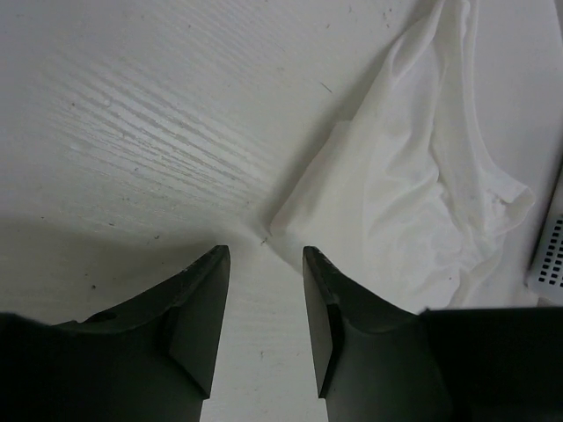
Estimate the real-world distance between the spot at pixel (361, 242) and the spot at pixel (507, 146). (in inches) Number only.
10.4
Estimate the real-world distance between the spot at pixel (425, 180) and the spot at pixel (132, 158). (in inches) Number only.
8.7
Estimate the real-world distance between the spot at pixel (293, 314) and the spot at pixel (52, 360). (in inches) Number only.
6.5
